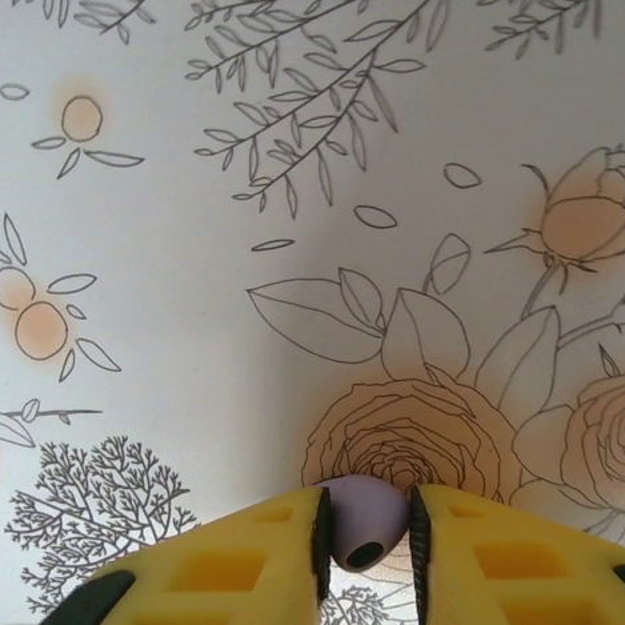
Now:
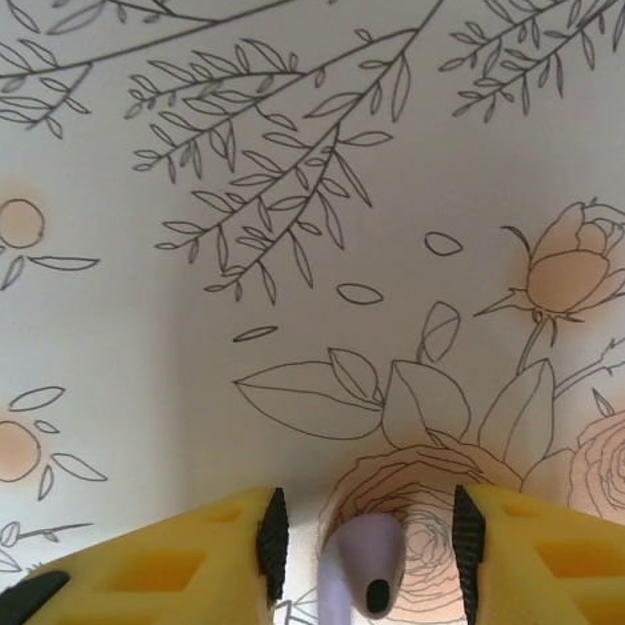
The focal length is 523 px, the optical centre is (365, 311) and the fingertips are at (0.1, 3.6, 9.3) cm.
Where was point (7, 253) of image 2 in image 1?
[67, 145]
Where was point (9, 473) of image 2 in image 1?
[38, 352]
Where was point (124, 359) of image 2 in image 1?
[152, 256]
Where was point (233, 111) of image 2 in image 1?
[281, 30]
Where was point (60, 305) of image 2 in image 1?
[104, 198]
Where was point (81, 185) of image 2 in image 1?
[138, 88]
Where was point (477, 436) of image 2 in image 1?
[474, 378]
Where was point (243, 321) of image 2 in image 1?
[263, 232]
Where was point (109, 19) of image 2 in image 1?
out of view
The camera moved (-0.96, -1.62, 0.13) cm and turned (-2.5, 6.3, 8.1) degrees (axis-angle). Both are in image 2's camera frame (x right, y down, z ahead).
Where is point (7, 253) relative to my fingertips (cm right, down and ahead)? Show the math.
Same point in image 1: (67, 145)
Lens distortion: small
With the camera's turn undone = (67, 145) rotated by (2.5, -6.3, -8.1) degrees = (-44, 158)
Shift in y = 158 − 253 = -95 px
Pixels from centre = 158 − 311 = -153 px
Depth = (focal length × move down − pixels from centre × move ahead) / shift = (523 × (-1.62) − (-153) × 0.13) / (-95) = (-847.26 − (-19.89)) / (-95) = -827.37 / (-95) = 8.7 cm
Right of the camera = (x − centre x) × depth / focal length = (7 − 365) × 8.7 / 523 = -6.0 cm
Down from the camera = (y − centre y) × depth / focal length = (253 − 311) × 8.7 / 523 = -1.0 cm
From the fingertips = (right, down, depth) − fingertips = (-6.0, -1.0, 8.7) − (0.1, 3.6, 9.3) = (-6.1, -4.6, -0.6) cm
Would closing now pinch that exact spot? no
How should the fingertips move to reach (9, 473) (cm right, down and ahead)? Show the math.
Same point in image 1: (38, 352)
Lens distortion: small
With the camera's turn undone = (38, 352) rotated by (2.5, -6.3, -8.1) degrees = (-38, 385)
Shift in y = 385 − 473 = -88 px
Pixels from centre = 385 − 311 = 74 px
Depth = (focal length × move down − pixels from centre × move ahead) / shift = (523 × (-1.62) − 74 × 0.13) / (-88) = (-847.26 − 9.62) / (-88) = -856.88 / (-88) = 9.7 cm
Right of the camera = (x − centre x) × depth / focal length = (9 − 365) × 9.7 / 523 = -6.6 cm
Down from the camera = (y − centre y) × depth / focal length = (473 − 311) × 9.7 / 523 = 3.0 cm
From the fingertips = (right, down, depth) − fingertips = (-6.6, 3.0, 9.7) − (0.1, 3.6, 9.3) = (-6.7, -0.6, 0.4) cm
Would closing now pinch that exact spot? no
